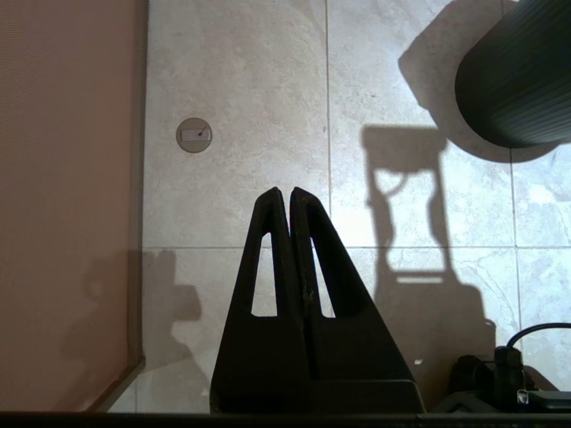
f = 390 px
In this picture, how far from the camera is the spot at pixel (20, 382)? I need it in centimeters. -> Approximately 30 centimeters.
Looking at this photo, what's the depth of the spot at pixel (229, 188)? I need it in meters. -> Estimated at 0.63 meters.
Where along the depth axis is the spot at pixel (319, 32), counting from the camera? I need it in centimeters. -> I'd say 67 centimeters.
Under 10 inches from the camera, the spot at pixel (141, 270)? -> no
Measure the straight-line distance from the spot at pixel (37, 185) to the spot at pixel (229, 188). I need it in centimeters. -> Around 33 centimeters.
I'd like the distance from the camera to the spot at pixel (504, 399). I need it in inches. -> It's 17 inches away.
